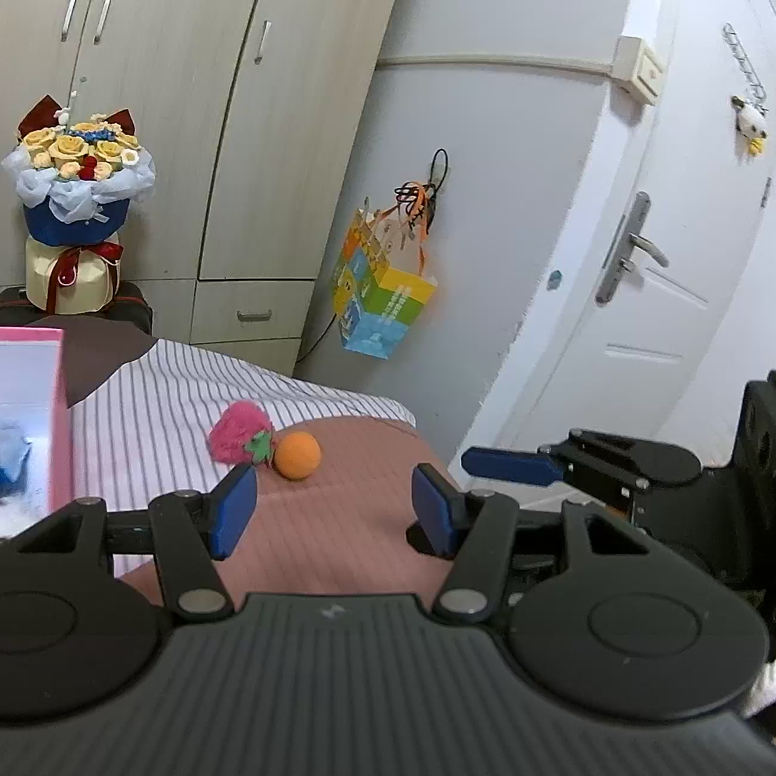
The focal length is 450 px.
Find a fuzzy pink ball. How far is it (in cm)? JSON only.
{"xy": [243, 418], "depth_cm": 36.6}
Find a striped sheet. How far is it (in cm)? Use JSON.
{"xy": [140, 429], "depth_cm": 37.8}
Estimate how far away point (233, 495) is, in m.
0.12
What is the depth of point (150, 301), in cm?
103.3
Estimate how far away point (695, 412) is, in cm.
110.0
